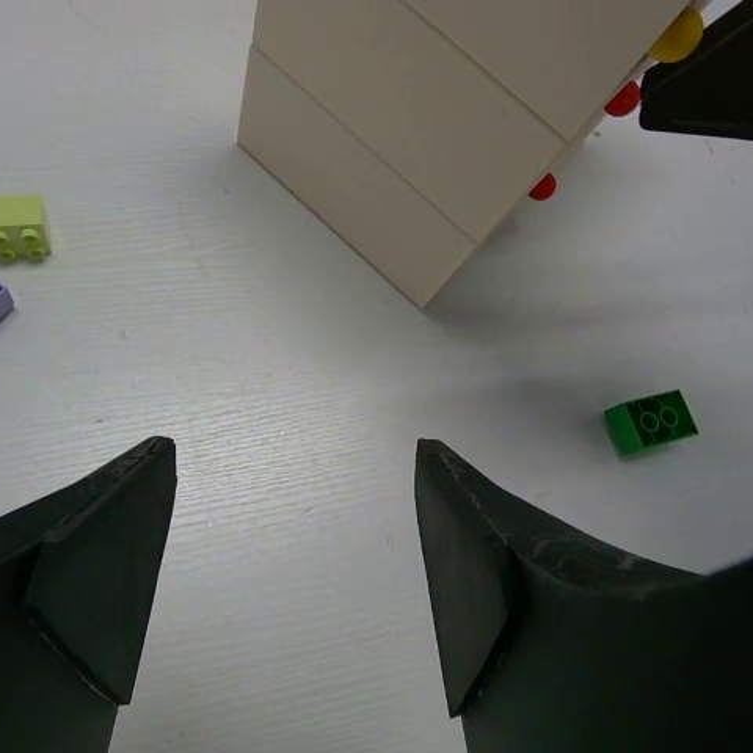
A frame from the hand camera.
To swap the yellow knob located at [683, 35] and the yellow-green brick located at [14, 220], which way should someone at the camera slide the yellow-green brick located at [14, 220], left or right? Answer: Right
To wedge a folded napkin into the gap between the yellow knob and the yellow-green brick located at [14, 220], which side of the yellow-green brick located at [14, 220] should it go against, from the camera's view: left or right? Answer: Right
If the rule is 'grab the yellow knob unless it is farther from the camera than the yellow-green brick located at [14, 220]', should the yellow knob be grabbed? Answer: Yes
